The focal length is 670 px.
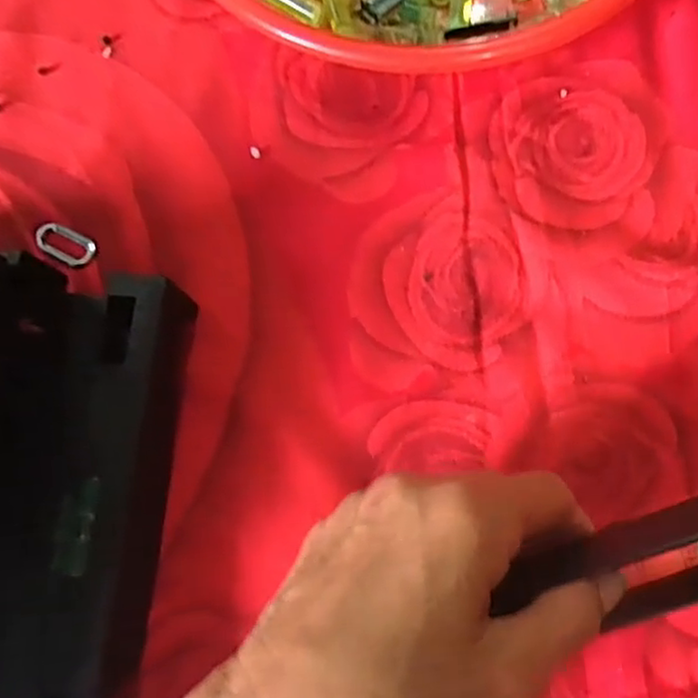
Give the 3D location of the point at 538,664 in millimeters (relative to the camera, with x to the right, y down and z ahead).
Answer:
(53, 89, 172)

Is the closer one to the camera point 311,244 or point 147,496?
point 147,496

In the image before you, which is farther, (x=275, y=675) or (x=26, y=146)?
(x=26, y=146)

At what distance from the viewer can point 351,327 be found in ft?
0.98

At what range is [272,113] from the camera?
13.16 inches

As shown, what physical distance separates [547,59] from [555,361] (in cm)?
14.6

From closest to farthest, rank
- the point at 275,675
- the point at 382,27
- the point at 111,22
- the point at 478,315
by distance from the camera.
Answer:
the point at 275,675
the point at 478,315
the point at 382,27
the point at 111,22

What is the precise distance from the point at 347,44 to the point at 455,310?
124 millimetres

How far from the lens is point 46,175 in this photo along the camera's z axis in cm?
34.1

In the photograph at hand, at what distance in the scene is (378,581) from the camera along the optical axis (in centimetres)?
17.7

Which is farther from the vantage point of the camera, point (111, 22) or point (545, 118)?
point (111, 22)

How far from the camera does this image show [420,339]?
28.9 cm

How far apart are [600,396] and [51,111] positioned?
0.912ft

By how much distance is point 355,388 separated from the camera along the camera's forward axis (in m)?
0.29

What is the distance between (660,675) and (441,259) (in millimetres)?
195

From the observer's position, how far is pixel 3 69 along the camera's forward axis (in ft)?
1.18

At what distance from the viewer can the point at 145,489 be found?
0.28 metres

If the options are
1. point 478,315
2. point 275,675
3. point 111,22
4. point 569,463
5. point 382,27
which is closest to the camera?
point 275,675

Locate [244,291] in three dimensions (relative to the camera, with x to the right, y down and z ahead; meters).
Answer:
(-0.042, -0.023, 0.313)

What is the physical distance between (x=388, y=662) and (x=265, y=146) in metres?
0.24

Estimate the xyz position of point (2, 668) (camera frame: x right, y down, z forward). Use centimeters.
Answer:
(-12.5, 12.0, 26.2)

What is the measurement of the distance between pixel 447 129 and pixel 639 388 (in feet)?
0.48

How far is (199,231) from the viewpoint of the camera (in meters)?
0.32
